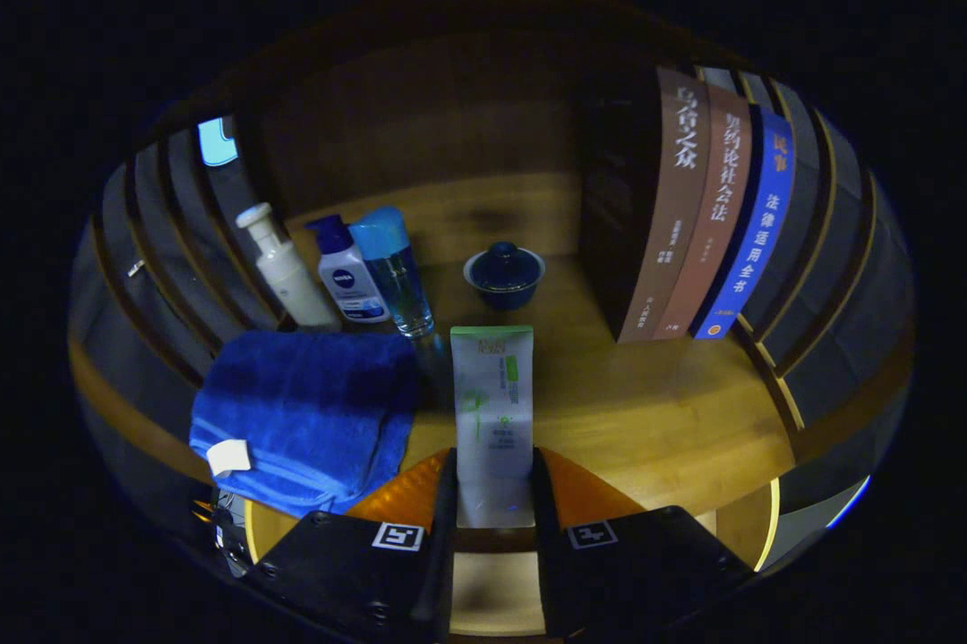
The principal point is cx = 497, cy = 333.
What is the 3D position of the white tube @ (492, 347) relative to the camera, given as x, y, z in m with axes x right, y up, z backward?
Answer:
[-0.002, -0.007, -0.134]
